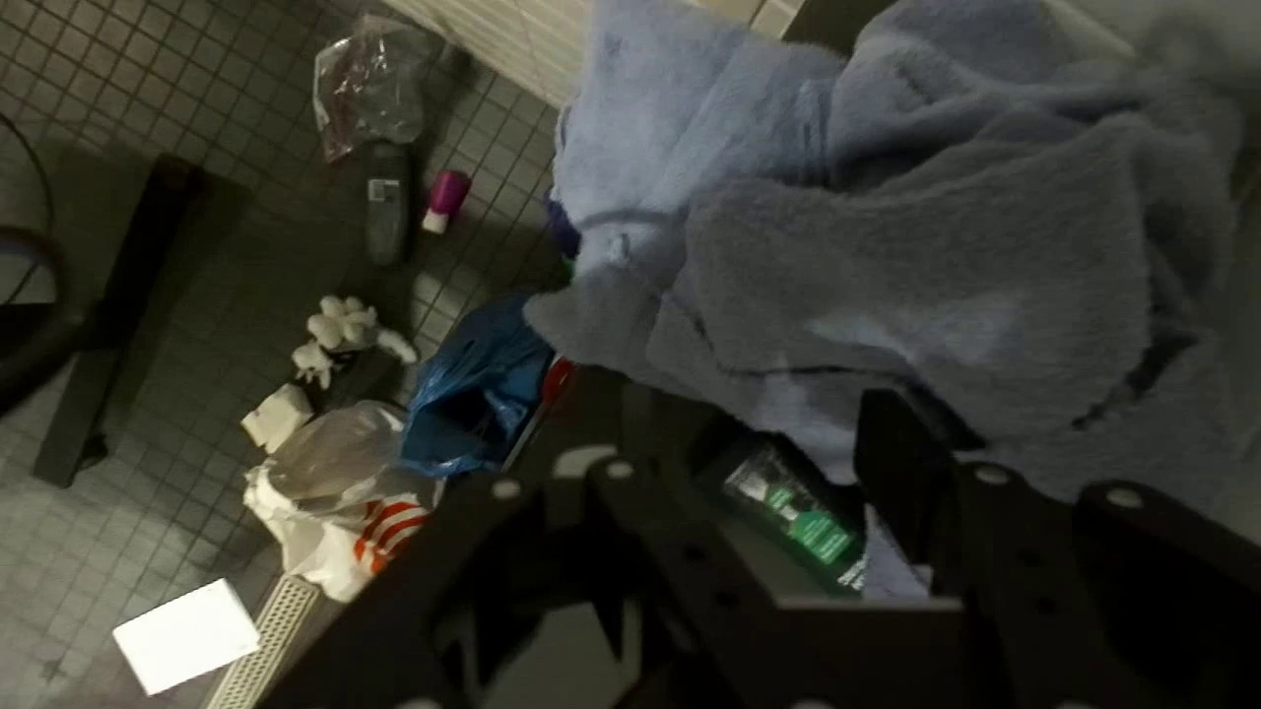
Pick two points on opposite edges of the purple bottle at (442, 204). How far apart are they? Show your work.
Physical size ≈ 11.6 cm
Endpoints: (430, 231), (458, 171)
Apparent size = sqrt((458 - 430)^2 + (231 - 171)^2) = 66 px
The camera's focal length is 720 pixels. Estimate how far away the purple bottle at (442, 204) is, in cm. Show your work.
Depth = focal length * physical size / apparent size = 720 * 11.6 / 66 = 126.5 cm
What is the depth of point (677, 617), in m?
0.086
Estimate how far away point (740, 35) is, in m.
0.343
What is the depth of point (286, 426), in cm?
126.7
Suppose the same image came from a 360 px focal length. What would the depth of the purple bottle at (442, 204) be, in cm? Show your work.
Depth = focal length * physical size / apparent size = 360 * 11.6 / 66 = 63.3 cm
